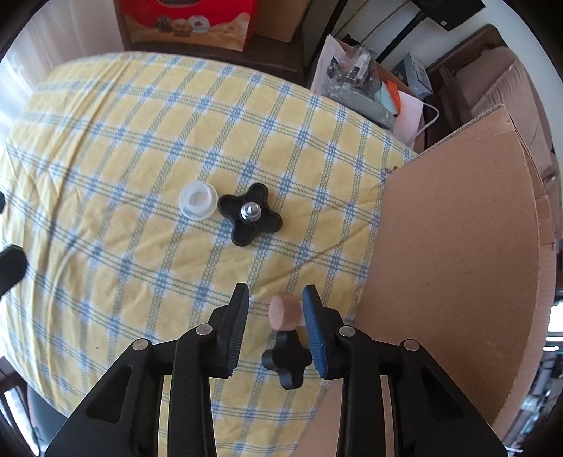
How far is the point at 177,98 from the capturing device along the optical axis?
0.14 metres

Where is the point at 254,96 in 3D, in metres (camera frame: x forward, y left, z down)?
(0.160, 0.019, -0.119)

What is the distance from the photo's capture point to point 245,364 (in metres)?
0.14

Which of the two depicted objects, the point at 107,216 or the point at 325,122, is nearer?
the point at 107,216

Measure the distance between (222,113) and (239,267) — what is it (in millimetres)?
122

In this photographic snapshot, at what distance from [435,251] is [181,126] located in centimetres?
19.7

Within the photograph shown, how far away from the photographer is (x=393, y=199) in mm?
162

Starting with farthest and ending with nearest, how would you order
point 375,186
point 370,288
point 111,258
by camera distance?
point 375,186 > point 370,288 > point 111,258

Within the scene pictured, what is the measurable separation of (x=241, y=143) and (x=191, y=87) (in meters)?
0.08

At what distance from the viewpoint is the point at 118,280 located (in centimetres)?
12.0

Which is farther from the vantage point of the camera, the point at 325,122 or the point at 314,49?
the point at 314,49

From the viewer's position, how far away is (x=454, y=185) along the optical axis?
0.315 feet

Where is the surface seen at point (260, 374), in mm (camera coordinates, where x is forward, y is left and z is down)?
(137, 12, 105)

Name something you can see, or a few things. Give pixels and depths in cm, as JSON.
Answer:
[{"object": "black knob", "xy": [287, 359], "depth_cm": 12.2}, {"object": "wooden peg", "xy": [286, 313], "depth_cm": 12.6}, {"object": "white cap", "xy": [197, 199], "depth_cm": 13.5}]

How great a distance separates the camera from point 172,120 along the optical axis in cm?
14.1

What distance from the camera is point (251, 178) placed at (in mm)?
153

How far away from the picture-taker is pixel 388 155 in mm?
190

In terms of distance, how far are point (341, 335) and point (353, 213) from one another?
11.7 cm
